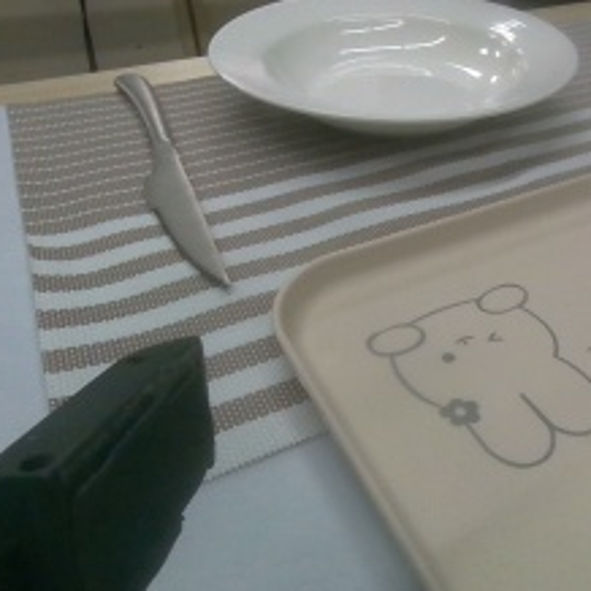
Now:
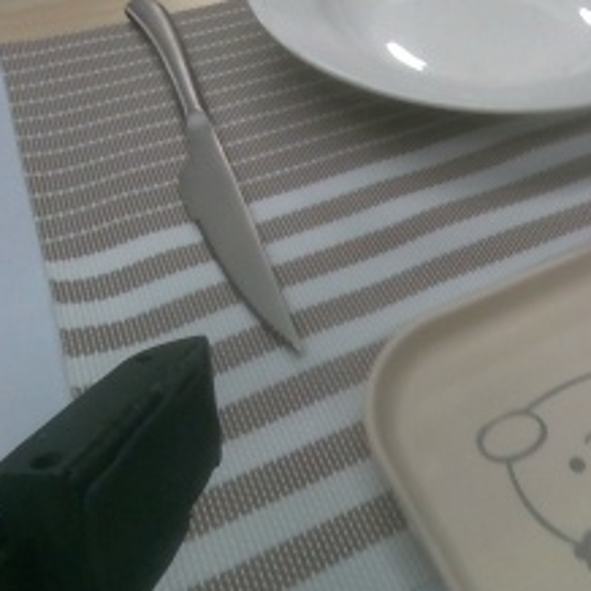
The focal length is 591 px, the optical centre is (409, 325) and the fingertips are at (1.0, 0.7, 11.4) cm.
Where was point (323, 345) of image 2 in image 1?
[249, 286]
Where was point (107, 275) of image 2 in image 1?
[77, 245]
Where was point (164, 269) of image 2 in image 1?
[124, 241]
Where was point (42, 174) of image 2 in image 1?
[31, 183]
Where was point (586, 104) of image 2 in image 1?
[482, 116]
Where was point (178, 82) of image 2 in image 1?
[151, 125]
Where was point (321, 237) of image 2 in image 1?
[257, 221]
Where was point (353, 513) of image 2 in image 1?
[261, 392]
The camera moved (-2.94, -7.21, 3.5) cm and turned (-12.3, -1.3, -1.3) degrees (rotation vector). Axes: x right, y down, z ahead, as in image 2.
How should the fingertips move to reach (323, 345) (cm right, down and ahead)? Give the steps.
Same point in image 1: (249, 286)
Lens distortion: small
Without the rotation = (249, 286) rotated by (12.3, 1.3, 1.3) degrees = (260, 152)
Parallax in y = 152 - 345 = -193 px
Pixels from centre = 152 - 325 = -173 px
Depth = (focal length * move down - pixels from centre * move ahead) / parallax = (591 * (-7.21) - (-173) * 3.5) / (-193) = (-4261.11 - (-605.5)) / (-193) = -3655.61 / (-193) = 18.9 cm
Right of the camera = (x - centre x) * depth / focal length = (323 - 409) * 18.9 / 591 = -2.8 cm
Down from the camera = (y - centre y) * depth / focal length = (345 - 325) * 18.9 / 591 = 0.6 cm
From the fingertips = (right, down, depth) - fingertips = (-2.8, 0.6, 18.9) - (1.0, 0.7, 11.4) = (-3.8, -0.1, 7.5) cm
Between the fingers? no
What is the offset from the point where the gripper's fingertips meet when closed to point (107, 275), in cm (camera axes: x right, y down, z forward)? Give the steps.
Same point in image 1: (77, 245)
Lens distortion: small
Without the rotation = (77, 245) rotated by (12.3, 1.3, 1.3) degrees = (80, 104)
Parallax in y = 104 - 275 = -171 px
Pixels from centre = 104 - 325 = -221 px
Depth = (focal length * move down - pixels from centre * move ahead) / parallax = (591 * (-7.21) - (-221) * 3.5) / (-171) = (-4261.11 - (-773.5)) / (-171) = -3487.61 / (-171) = 20.4 cm
Right of the camera = (x - centre x) * depth / focal length = (107 - 409) * 20.4 / 591 = -10.4 cm
Down from the camera = (y - centre y) * depth / focal length = (275 - 325) * 20.4 / 591 = -1.7 cm
From the fingertips = (right, down, depth) - fingertips = (-10.4, -1.7, 20.4) - (1.0, 0.7, 11.4) = (-11.4, -2.4, 9.0) cm
Between the fingers? no
